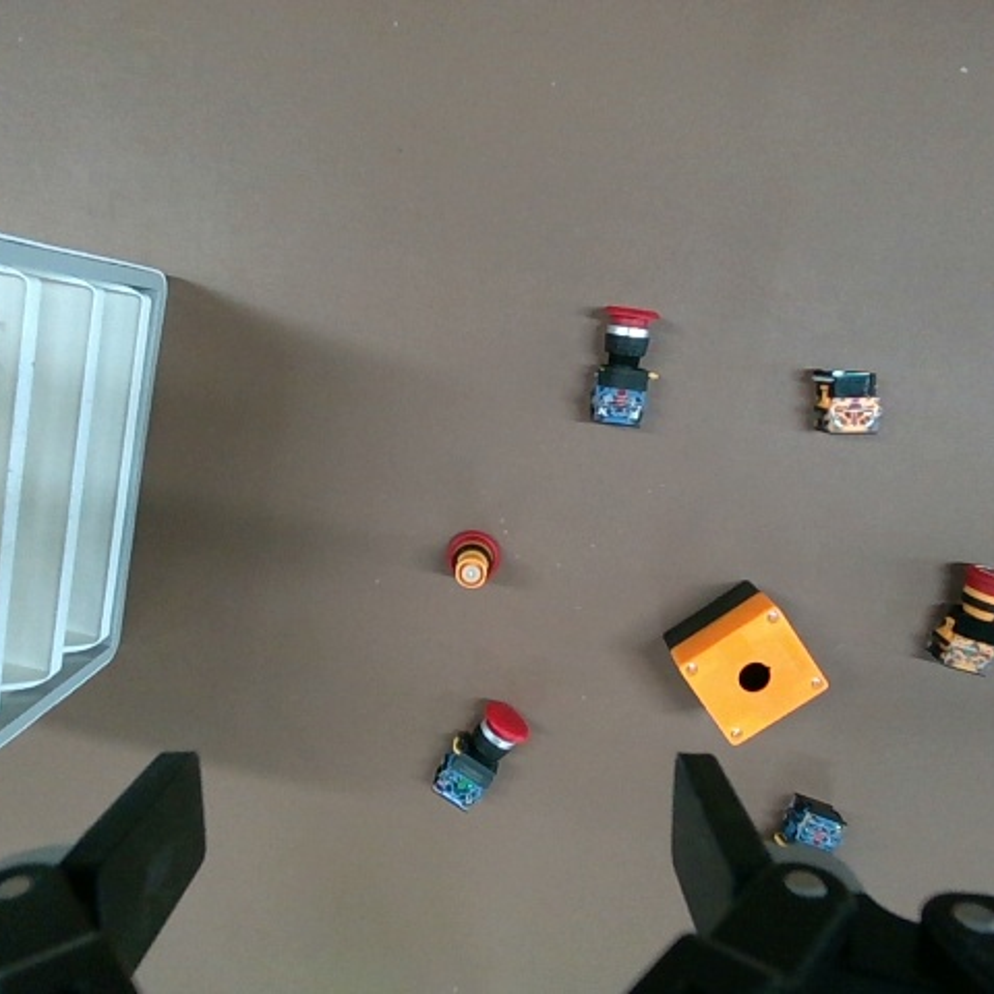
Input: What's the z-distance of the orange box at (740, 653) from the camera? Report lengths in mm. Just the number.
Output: 535
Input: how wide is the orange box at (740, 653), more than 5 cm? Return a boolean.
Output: true
